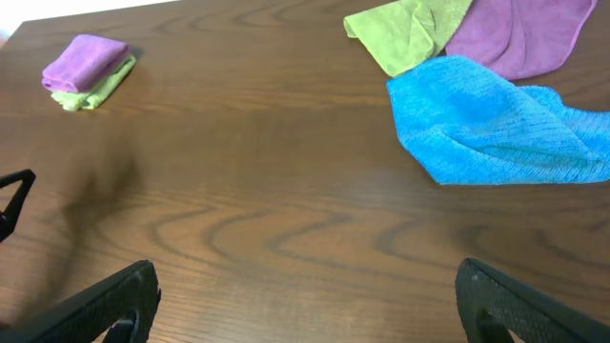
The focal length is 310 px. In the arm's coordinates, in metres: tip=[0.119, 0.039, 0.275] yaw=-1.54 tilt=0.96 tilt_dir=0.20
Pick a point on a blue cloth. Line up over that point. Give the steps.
Blue cloth: pixel (492, 132)
Going straight down, the gripper lands at: (364, 327)
Offset right in the picture ≈ 0.173 m
Offset up in the picture ≈ 0.207 m
Picture right, in the arm's axes = (cos(yaw), sin(yaw)) = (cos(-1.54), sin(-1.54)) = (0.031, -1.000)
Picture up, in the arm's axes = (-sin(yaw), cos(yaw)) = (1.000, 0.031)
Move = offset right × picture right + offset up × picture up = 0.173 × (0.031, -1.000) + 0.207 × (1.000, 0.031) = (0.212, -0.167) m
Target = tip + move = (0.119, 0.039) + (0.212, -0.167) = (0.331, -0.128) m
Length of the move = √(0.212² + (-0.167)²) = 0.270 m
Lined up already (within 0.02 m)? 0.270 ≥ 0.02, so no
